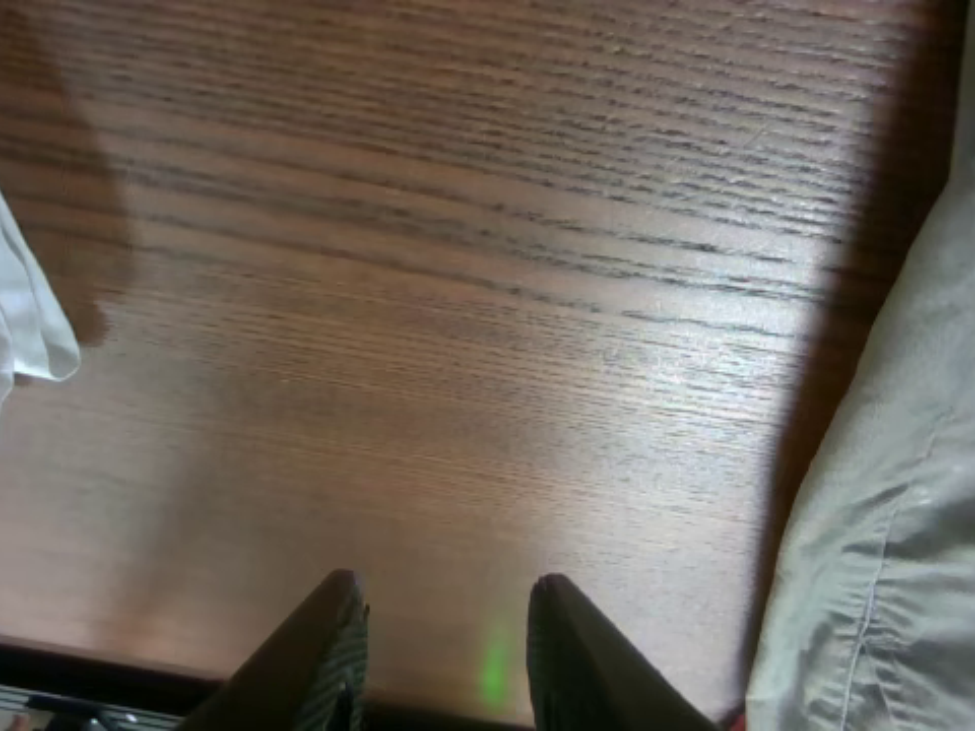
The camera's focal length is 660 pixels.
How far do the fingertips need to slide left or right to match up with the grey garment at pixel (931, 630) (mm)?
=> My estimate is 148 millimetres to the right.
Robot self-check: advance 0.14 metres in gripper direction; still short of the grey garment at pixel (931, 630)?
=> nope
